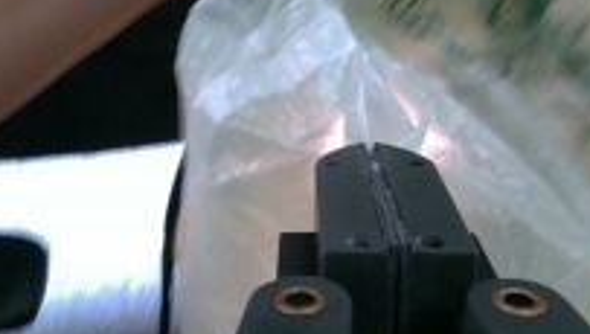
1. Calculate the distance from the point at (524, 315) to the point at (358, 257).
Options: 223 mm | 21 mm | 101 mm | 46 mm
21 mm
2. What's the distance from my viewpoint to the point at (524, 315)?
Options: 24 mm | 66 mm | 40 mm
66 mm
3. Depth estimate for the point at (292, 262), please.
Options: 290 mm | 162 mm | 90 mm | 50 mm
90 mm
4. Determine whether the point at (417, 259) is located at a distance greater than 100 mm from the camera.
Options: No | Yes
No
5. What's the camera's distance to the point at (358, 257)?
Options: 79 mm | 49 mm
79 mm
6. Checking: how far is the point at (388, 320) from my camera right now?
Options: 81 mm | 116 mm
81 mm
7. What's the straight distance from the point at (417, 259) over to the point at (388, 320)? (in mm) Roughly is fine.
9 mm
